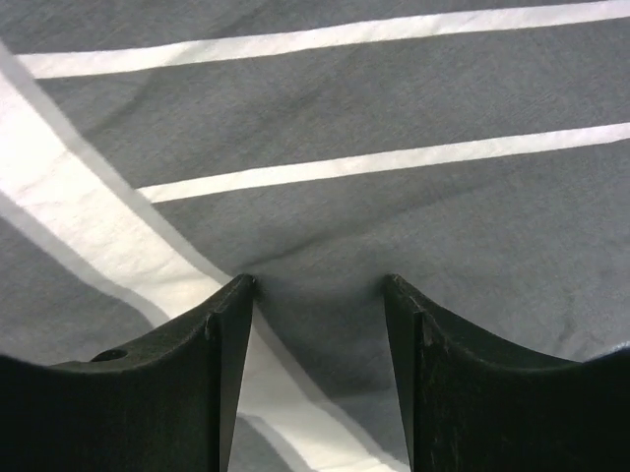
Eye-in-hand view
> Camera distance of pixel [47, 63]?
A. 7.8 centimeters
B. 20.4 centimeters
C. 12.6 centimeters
C
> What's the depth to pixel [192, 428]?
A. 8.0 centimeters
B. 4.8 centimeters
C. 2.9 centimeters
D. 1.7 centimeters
A
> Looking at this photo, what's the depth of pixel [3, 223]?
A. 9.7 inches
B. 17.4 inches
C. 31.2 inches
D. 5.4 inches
D
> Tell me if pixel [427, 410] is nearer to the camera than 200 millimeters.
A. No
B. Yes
B
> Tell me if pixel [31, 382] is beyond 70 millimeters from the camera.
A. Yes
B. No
B
